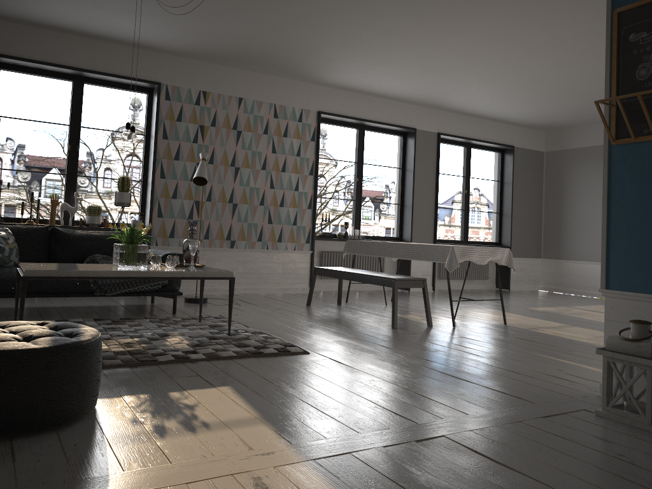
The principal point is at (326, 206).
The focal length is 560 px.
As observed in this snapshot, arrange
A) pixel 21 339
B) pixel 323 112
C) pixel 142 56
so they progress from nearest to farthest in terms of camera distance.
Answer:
pixel 21 339
pixel 142 56
pixel 323 112

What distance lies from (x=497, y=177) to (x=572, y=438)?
27.7 feet

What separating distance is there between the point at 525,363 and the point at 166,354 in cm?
242

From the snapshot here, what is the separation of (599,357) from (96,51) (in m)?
6.11

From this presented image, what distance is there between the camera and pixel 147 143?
7.13 m

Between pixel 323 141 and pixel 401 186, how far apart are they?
35426mm

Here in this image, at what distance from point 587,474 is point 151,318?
12.6 feet

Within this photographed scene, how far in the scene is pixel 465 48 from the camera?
6322 millimetres

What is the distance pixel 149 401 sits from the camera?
2649mm

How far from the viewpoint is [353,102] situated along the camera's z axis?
8.51m

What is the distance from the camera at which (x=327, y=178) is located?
4439cm

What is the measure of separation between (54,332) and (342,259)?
6.31 m

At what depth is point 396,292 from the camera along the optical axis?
5230 millimetres

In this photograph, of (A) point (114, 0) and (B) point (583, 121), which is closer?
(A) point (114, 0)

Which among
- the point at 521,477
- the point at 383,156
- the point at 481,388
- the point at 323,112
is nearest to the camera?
the point at 521,477

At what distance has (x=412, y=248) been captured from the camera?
5936 millimetres

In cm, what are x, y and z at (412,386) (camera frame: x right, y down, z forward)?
(48, 101, 315)

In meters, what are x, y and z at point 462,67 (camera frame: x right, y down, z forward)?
(1.71, -1.73, 7.04)

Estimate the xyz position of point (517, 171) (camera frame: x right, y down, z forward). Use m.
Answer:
(3.51, -0.63, 10.33)

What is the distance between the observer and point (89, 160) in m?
35.4

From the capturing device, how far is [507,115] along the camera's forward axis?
375 inches

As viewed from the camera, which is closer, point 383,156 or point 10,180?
point 10,180

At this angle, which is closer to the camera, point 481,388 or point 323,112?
point 481,388
